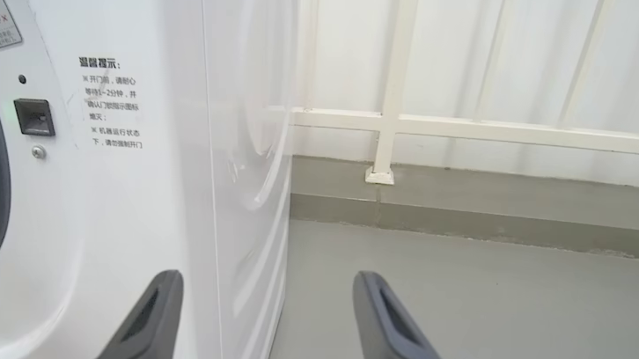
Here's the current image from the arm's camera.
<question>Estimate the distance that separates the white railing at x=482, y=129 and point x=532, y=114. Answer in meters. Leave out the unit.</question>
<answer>0.137</answer>
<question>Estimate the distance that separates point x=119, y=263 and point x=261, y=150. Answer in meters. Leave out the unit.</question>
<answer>0.184</answer>
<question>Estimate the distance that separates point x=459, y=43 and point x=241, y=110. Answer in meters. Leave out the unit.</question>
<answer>0.804</answer>
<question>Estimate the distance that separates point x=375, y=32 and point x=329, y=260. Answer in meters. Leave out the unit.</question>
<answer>0.497</answer>
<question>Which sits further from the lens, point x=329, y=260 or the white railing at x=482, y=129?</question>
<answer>white railing at x=482, y=129</answer>
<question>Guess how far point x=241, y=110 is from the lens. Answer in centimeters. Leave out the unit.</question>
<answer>31.7</answer>
